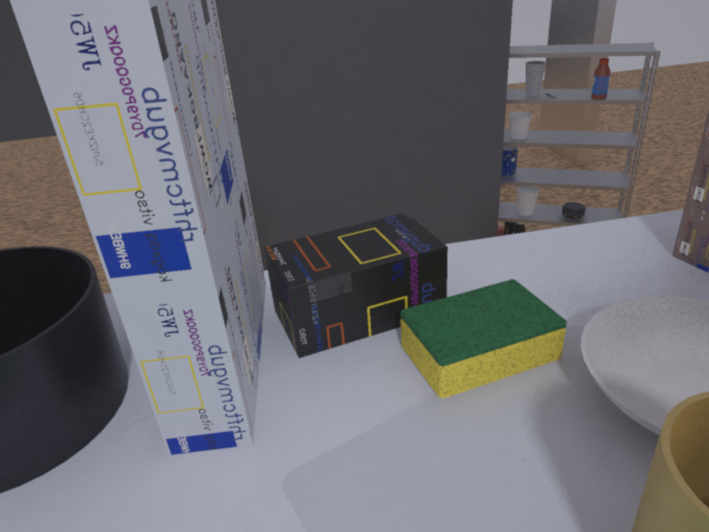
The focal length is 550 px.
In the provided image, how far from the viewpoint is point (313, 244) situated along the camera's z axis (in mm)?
470

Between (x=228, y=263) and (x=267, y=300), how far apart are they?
17.5cm

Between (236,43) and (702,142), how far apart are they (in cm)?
135.9

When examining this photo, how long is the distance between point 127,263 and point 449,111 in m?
1.607

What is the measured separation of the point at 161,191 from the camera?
276 millimetres

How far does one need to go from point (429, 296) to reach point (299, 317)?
0.378 feet

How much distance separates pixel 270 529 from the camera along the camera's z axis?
0.316 m

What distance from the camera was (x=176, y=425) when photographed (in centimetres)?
35.5

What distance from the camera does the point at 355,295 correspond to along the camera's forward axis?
0.438 meters

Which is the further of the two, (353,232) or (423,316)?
(353,232)

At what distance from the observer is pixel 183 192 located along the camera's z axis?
27.8cm

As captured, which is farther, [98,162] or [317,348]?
[317,348]

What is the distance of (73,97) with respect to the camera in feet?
0.821

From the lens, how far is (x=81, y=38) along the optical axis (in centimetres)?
23.9

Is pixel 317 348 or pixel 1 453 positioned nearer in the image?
pixel 1 453

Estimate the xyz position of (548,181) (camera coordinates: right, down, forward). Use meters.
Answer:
(0.727, -0.318, 2.064)

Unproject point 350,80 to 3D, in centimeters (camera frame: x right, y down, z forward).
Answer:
(-1.2, -56.1, 166.3)
